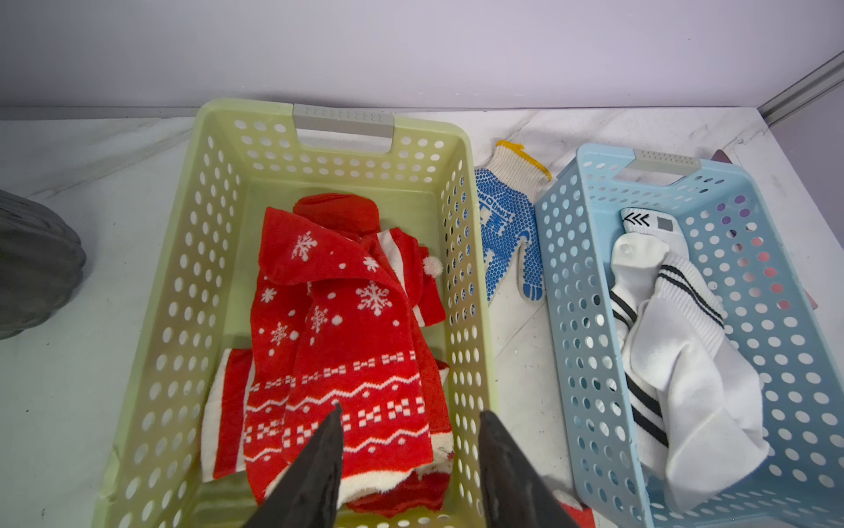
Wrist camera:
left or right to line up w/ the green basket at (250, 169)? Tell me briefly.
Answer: Easy: left.
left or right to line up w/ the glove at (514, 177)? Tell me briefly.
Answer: Easy: right.
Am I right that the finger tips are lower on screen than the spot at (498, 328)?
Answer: Yes.
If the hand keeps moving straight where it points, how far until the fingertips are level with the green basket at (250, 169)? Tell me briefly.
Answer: Roughly 22.2 centimetres ahead of the tips.
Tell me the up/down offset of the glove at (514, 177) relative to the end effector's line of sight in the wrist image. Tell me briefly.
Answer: Should be 1.4 centimetres up.
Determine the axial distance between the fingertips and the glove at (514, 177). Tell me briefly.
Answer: 28.2 centimetres in the pointing direction.
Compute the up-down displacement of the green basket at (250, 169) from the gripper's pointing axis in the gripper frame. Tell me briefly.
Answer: I'd say 3.3 centimetres up.
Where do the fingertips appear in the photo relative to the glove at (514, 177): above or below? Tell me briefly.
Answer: The fingertips appear below the glove at (514, 177) in the photo.
